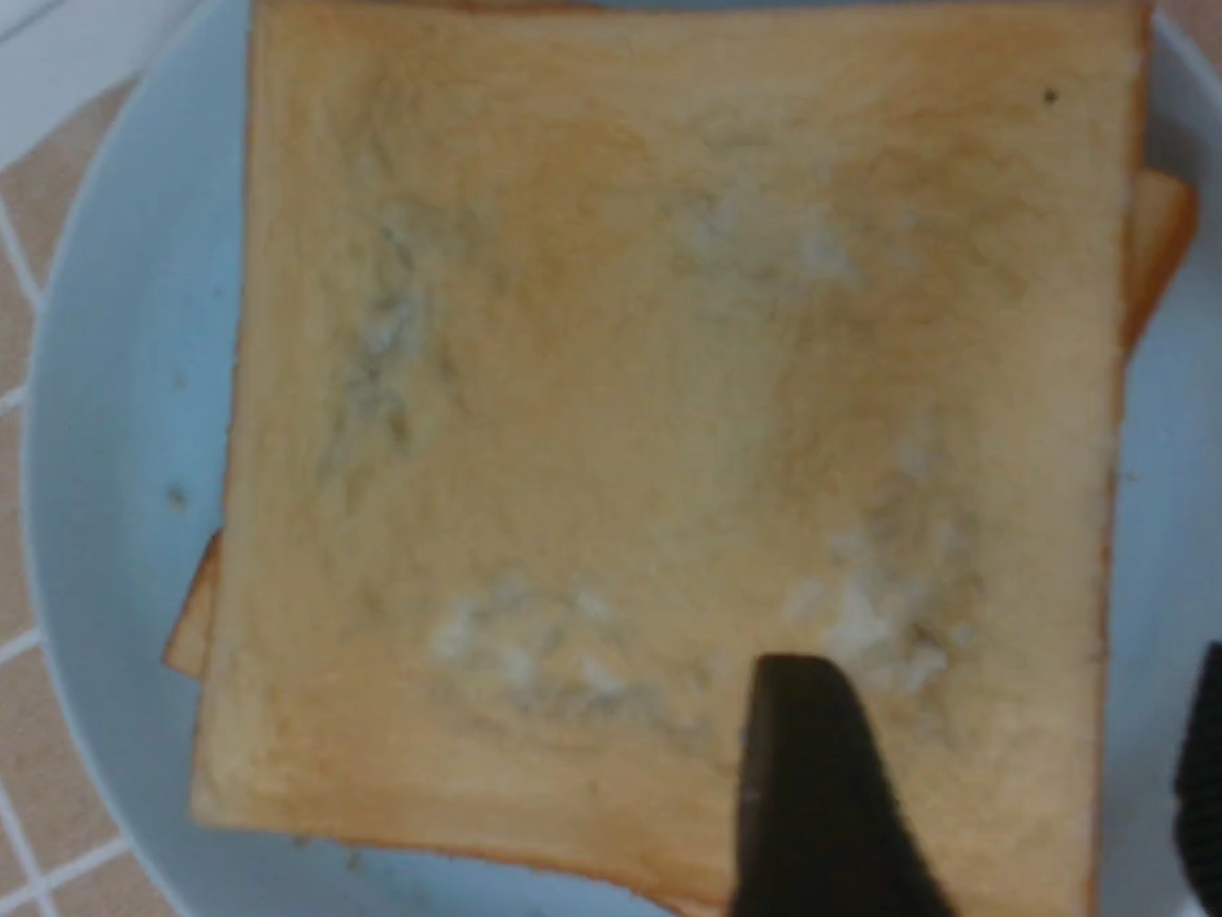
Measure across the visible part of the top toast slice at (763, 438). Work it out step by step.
Actual size ≈ 11.3 cm
Opposite edges: (235, 368), (1113, 485)
Size in pixels = √((1113 - 235)² + (485 - 368)²) = 886 px
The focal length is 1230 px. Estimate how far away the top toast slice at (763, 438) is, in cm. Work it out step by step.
Depth = focal length × actual size / size in pixels = 1230 × 11.3 / 886 = 15.7 cm
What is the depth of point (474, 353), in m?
0.163
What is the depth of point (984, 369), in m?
0.150
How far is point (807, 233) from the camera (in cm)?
15.6
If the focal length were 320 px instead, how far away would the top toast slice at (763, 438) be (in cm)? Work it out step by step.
Depth = focal length × actual size / size in pixels = 320 × 11.3 / 886 = 4.1 cm
